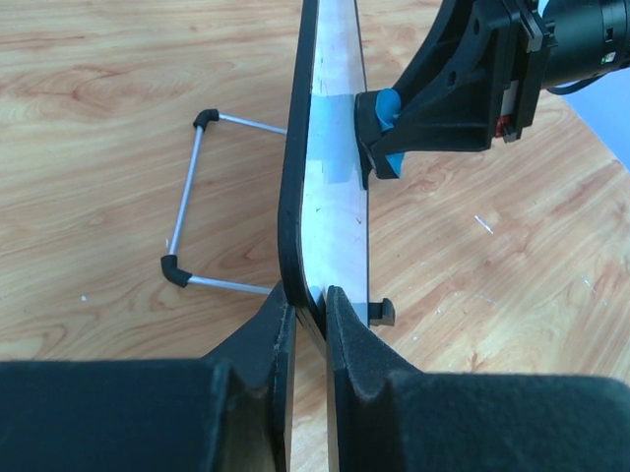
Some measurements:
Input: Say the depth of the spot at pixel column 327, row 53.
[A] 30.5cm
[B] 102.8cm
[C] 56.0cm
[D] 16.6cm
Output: [D] 16.6cm
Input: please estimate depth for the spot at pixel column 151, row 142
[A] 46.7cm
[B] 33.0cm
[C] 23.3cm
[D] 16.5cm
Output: [B] 33.0cm
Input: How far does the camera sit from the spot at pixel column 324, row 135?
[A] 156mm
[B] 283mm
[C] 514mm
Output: [A] 156mm
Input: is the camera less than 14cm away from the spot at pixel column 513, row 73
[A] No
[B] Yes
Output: [A] No
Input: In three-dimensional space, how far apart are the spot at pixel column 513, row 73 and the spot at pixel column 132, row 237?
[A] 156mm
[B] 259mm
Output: [B] 259mm
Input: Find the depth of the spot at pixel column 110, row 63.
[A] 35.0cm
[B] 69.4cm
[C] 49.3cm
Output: [A] 35.0cm
